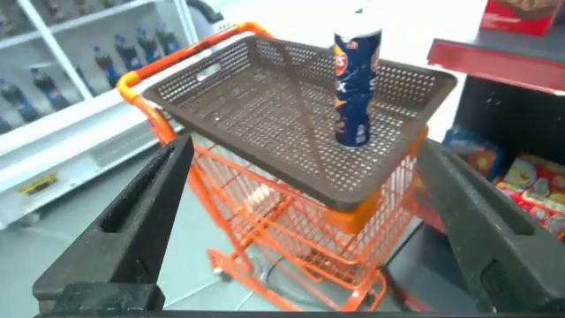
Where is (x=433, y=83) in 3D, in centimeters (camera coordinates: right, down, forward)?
(27.6, -14.5, 52.4)

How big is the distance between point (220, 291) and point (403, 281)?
0.715 meters

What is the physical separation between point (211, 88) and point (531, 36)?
0.638 meters

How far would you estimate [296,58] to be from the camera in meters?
0.706

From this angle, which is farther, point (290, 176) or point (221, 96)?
point (221, 96)

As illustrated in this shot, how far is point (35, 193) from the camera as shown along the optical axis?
5.098ft

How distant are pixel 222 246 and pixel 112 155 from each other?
3.055ft

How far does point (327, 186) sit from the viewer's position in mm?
377

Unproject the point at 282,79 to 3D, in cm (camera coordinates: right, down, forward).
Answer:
(0.0, -20.3, 70.8)

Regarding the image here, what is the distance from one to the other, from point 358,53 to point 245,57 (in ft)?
1.528

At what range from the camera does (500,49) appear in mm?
439

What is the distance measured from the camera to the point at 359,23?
380 mm

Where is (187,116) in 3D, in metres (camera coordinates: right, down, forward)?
(-0.177, -0.087, 0.540)

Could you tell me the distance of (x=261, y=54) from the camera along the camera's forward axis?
77.2cm

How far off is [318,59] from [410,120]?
25.6cm

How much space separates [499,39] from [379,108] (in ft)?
0.710

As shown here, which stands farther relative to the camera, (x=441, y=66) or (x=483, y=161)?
(x=483, y=161)

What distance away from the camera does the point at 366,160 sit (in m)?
0.492

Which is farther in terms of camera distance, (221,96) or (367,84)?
(221,96)

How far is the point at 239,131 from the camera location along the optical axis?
60.1cm

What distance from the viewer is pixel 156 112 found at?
0.581 metres
